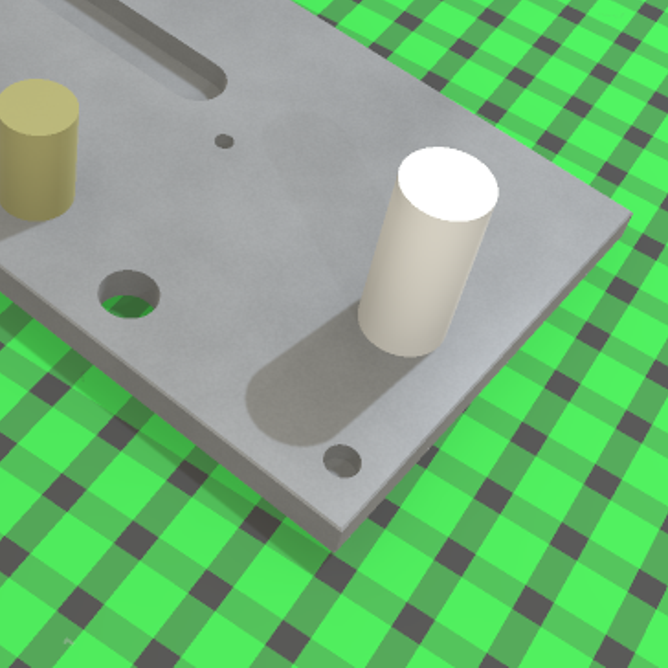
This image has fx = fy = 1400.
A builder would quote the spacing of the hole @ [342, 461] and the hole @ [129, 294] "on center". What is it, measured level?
6 cm
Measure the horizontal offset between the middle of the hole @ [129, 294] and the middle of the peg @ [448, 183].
6 cm
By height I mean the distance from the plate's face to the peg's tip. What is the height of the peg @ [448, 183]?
5 cm
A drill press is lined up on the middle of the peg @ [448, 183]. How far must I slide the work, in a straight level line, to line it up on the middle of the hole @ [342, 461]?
4 cm
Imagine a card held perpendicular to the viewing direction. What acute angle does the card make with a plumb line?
51°
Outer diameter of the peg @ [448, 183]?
2 cm
